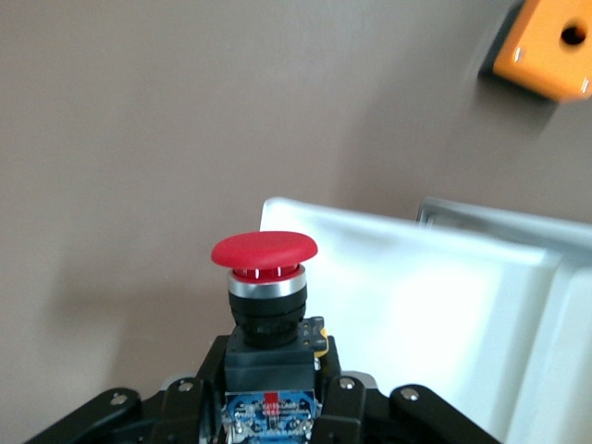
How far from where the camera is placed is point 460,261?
0.32 metres

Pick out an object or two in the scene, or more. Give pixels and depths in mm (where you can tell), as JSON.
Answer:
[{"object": "tray", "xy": [434, 315]}, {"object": "red cap", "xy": [265, 250], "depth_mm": 129}]

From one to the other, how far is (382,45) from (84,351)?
48.7cm

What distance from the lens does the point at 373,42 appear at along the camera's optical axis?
1.183ft

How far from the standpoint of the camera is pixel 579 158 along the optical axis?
374 mm

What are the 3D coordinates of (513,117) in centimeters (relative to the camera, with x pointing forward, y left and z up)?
(36.7, -22.3, 10.9)

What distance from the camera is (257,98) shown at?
0.38m

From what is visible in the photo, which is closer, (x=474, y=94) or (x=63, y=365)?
(x=474, y=94)

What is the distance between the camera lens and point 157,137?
386 mm

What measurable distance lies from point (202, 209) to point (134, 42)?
0.19 m

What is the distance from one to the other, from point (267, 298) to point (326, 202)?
0.899ft

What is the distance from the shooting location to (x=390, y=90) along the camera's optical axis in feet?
1.21

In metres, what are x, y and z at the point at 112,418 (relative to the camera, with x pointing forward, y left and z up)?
(0.100, 0.052, -0.055)

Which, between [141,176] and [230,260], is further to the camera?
[141,176]

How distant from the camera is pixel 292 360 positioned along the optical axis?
0.13 metres

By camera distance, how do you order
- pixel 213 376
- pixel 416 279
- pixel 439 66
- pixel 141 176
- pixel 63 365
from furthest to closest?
pixel 63 365, pixel 141 176, pixel 439 66, pixel 416 279, pixel 213 376

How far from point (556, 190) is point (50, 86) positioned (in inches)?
21.78

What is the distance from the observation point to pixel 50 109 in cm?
38.2
